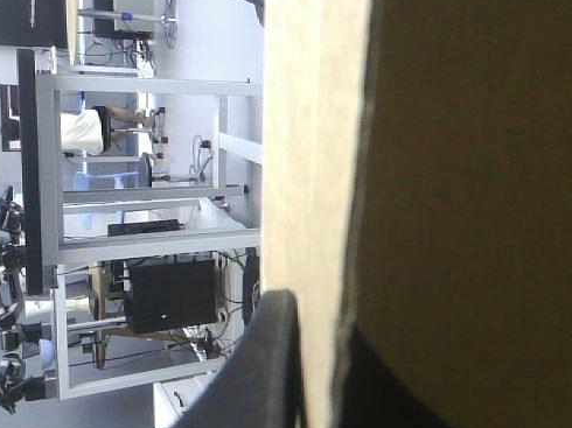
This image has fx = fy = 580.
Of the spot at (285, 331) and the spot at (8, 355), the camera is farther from the spot at (8, 355).
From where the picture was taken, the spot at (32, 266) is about 634 millimetres away.
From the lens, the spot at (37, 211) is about 641 millimetres away.
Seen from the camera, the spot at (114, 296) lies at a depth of 727 millimetres.
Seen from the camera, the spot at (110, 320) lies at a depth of 722 millimetres.
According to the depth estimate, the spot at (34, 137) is 642 millimetres from the camera.
